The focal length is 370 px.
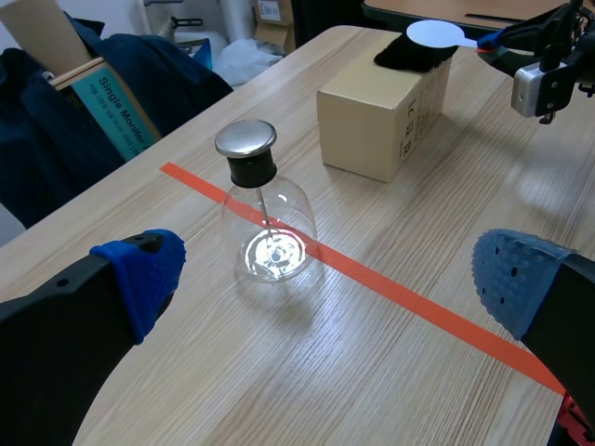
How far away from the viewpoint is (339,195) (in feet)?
1.466

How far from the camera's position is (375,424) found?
28.1 cm

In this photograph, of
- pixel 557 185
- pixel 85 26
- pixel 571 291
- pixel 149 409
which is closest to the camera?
pixel 571 291

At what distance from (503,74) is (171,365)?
623 mm

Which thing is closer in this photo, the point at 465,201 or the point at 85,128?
the point at 465,201

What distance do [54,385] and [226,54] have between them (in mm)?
2533

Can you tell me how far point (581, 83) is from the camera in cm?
33.5

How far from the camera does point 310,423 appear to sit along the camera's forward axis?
0.943 ft

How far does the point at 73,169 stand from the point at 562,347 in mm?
620

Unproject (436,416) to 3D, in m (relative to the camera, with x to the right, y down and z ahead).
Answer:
(0.104, 0.143, 0.278)

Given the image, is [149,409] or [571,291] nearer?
[571,291]

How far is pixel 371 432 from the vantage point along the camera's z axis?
0.910ft

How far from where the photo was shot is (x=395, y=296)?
349 millimetres

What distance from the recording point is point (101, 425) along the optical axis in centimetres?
30.8

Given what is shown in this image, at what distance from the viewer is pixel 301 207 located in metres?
0.349

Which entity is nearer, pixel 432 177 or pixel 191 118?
pixel 432 177

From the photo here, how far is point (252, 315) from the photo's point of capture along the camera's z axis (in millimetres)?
356

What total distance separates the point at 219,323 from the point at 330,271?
0.399 ft

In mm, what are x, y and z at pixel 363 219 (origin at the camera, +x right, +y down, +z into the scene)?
(71, -13, 417)

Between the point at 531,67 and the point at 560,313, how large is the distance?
336mm

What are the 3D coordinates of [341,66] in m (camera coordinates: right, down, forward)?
(0.075, -0.300, 0.663)

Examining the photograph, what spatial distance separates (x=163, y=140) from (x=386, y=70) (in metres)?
0.359

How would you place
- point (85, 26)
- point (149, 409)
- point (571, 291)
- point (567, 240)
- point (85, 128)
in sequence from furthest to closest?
point (85, 26), point (85, 128), point (567, 240), point (149, 409), point (571, 291)
